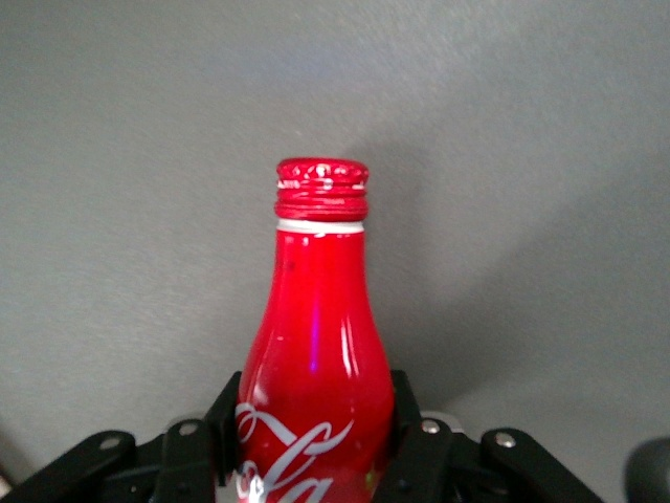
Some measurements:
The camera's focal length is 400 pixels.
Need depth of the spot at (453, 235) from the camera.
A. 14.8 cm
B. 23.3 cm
A.
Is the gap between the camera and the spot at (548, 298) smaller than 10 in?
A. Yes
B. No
A.
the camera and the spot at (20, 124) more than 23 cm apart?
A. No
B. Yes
A.
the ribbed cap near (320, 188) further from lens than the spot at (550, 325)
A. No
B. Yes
A.
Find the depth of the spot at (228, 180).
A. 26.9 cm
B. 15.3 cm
B.
